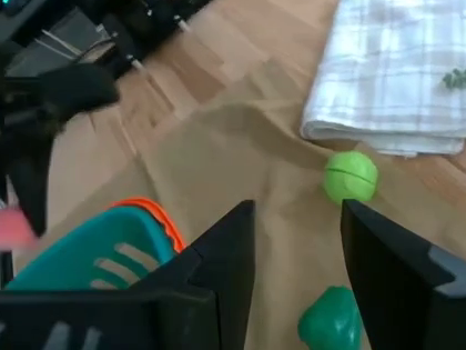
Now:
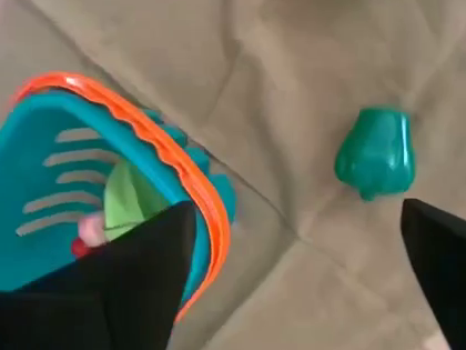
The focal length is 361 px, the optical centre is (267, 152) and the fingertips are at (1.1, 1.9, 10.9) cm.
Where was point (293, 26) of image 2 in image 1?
[300, 223]
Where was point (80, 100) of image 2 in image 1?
[150, 217]
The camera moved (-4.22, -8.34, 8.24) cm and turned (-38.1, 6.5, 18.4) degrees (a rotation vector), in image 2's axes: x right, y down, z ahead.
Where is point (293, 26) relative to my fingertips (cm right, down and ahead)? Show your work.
In image 1: (300, 223)
Lens distortion: small
Corrected for the turn = (300, 223) rotated by (38.1, -6.5, -18.4) degrees = (240, -36)
Parallax in y = -36 - 26 = -62 px
Pixels from centre = -36 - 152 = -188 px
Depth = (focal length × move down - pixels from centre × move ahead) / parallax = (361 × (-8.34) - (-188) × 8.24) / (-62) = (-3010.74 - (-1549.12)) / (-62) = -1461.62 / (-62) = 23.6 cm
Right of the camera = (x - centre x) × depth / focal length = (293 - 267) × 23.6 / 361 = 1.7 cm
Down from the camera = (y - centre y) × depth / focal length = (26 - 152) × 23.6 / 361 = -8.2 cm
From the fingertips = (right, down, depth) - fingertips = (1.7, -8.2, 23.6) - (1.1, 1.9, 10.9) = (0.6, -10.1, 12.7) cm
Is that point where the fingertips would close? no
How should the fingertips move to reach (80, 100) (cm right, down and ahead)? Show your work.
In image 1: (150, 217)
Lens distortion: small
Corrected for the turn = (150, 217) rotated by (38.1, -6.5, -18.4) degrees = (79, 12)
Parallax in y = 12 - 100 = -88 px
Pixels from centre = 12 - 152 = -140 px
Depth = (focal length × move down - pixels from centre × move ahead) / parallax = (361 × (-8.34) - (-140) × 8.24) / (-88) = (-3010.74 - (-1153.6)) / (-88) = -1857.14 / (-88) = 21.1 cm
Right of the camera = (x - centre x) × depth / focal length = (80 - 267) × 21.1 / 361 = -10.9 cm
Down from the camera = (y - centre y) × depth / focal length = (100 - 152) × 21.1 / 361 = -3.0 cm
From the fingertips = (right, down, depth) - fingertips = (-10.9, -3.0, 21.1) - (1.1, 1.9, 10.9) = (-12.0, -4.9, 10.2) cm
Is that point where the fingertips would close? no
